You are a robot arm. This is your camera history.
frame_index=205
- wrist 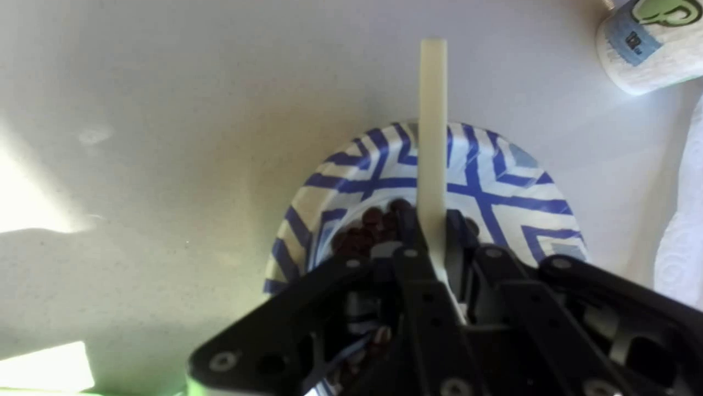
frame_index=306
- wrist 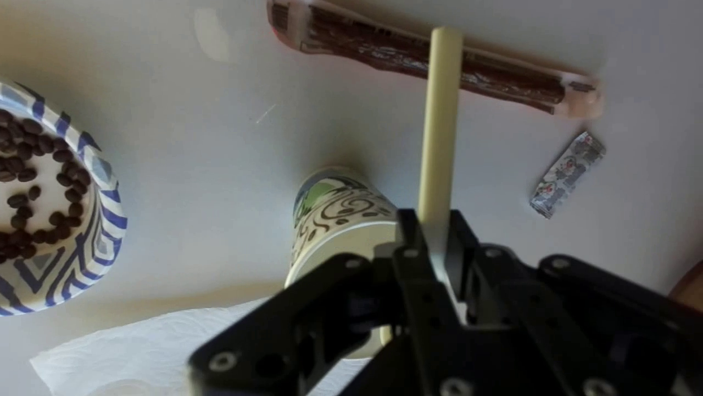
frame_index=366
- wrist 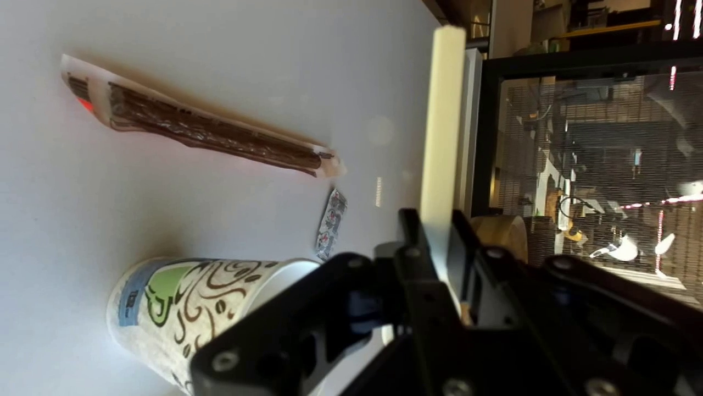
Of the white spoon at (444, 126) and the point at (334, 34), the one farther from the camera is the point at (334, 34).
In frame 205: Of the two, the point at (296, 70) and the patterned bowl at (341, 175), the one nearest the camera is the patterned bowl at (341, 175).
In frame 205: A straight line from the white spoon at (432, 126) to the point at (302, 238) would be 6.6 centimetres long.
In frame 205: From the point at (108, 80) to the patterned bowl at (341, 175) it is 9.4 centimetres.
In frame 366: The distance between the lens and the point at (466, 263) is 13.7 centimetres.
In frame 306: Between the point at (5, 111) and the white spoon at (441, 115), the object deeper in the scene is the point at (5, 111).
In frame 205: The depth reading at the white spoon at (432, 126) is 15.7 centimetres.
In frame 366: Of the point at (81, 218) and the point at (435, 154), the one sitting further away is the point at (81, 218).
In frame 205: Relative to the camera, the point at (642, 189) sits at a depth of 26.6 centimetres.
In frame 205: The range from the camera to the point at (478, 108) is 22.3 centimetres.
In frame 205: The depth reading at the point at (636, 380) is 7.4 centimetres.
